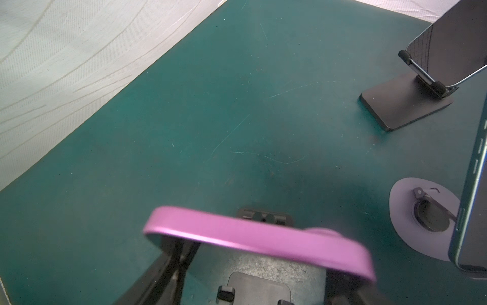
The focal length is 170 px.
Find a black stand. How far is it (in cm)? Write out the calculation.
Pixel: (401, 101)
Endpoints: (396, 77), (415, 120)
Apparent span = sqrt((415 - 396)^2 + (120 - 77)^2) = 47 px
Real span: about 7.6 cm
Depth = focal length * real span / apparent span = 170 * 7.6 / 47 = 27.5 cm
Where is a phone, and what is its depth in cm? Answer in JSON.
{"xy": [447, 51], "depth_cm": 19.3}
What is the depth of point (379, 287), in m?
0.179
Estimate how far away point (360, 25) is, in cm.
34.9
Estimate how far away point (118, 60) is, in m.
0.335
